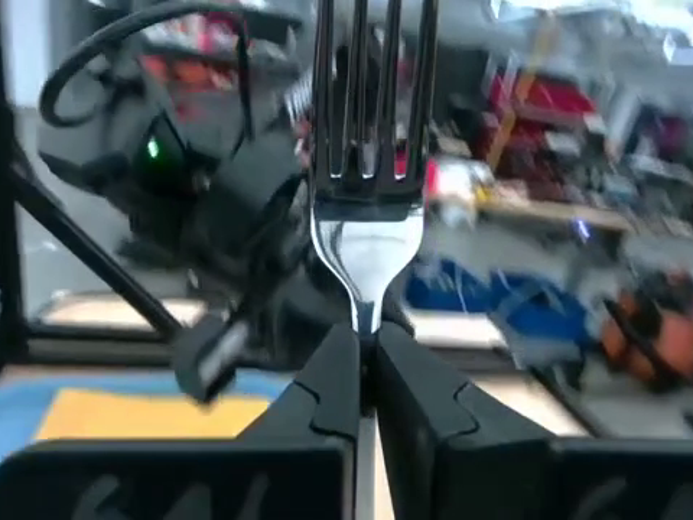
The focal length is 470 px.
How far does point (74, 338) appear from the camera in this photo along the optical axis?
0.56 meters

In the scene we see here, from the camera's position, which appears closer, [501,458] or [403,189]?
[501,458]

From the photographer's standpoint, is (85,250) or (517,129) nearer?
(85,250)

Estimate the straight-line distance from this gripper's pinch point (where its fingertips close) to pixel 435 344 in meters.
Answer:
0.65

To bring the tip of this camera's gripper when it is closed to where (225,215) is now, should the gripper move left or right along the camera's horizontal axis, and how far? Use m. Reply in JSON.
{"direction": "left", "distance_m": 0.074}

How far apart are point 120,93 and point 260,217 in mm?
111

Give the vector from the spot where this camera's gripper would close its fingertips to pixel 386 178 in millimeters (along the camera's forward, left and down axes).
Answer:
(1, -6, -38)

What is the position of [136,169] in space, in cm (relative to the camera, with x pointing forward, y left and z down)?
(26.0, 12.1, -5.2)

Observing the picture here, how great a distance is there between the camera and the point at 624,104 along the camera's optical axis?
4449mm

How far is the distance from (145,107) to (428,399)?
26.8 centimetres

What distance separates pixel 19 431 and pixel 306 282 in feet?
1.18

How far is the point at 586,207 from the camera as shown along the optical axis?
2.78 m

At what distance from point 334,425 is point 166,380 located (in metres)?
0.52

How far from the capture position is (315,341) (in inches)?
10.80

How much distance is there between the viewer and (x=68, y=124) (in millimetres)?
254

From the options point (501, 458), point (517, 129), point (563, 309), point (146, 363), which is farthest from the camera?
point (517, 129)

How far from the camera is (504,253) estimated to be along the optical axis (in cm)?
418.5

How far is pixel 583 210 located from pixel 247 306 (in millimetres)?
2816

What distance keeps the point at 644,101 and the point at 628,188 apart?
999mm

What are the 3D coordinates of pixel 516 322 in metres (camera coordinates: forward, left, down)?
(2.803, -0.987, 0.368)

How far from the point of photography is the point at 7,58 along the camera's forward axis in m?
0.41

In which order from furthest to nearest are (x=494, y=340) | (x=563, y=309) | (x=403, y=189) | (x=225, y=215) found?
1. (x=563, y=309)
2. (x=494, y=340)
3. (x=225, y=215)
4. (x=403, y=189)

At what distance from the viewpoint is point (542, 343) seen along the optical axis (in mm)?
2808

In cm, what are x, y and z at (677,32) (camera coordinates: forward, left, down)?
(433.2, -293.1, -202.1)

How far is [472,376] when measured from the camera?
0.70 meters

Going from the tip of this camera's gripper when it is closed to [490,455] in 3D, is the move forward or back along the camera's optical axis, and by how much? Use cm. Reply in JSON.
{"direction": "back", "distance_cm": 6.2}

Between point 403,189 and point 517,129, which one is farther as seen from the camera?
point 517,129
